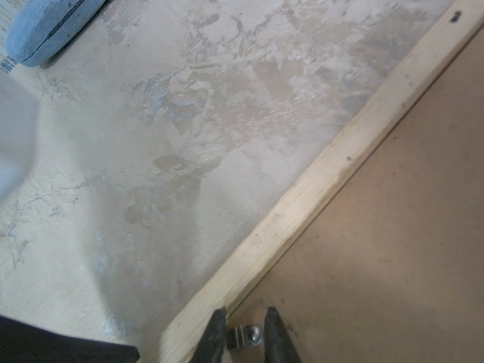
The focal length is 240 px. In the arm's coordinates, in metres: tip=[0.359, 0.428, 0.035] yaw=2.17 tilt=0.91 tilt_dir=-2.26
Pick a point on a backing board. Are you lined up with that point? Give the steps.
Backing board: pixel (458, 201)
Spot straight below the gripper: (250, 323)
Offset right in the picture ≈ 0.086 m
Offset up in the picture ≈ 0.041 m
Picture right, in the arm's axes = (cos(yaw), sin(yaw)) = (cos(2.17), sin(2.17)) = (-0.564, 0.826)
Picture up, in the arm's axes = (-sin(yaw), cos(yaw)) = (-0.826, -0.564)
Move = offset right · picture right + offset up · picture up = 0.086 · (-0.564, 0.826) + 0.041 · (-0.826, -0.564) = (-0.082, 0.048) m
New position = tip + move = (0.359, 0.428) + (-0.082, 0.048) = (0.277, 0.476) m
Length of the move = √((-0.082)² + 0.048²) = 0.095 m
Lined up (within 0.02 m)? 0.095 ≥ 0.02, so no
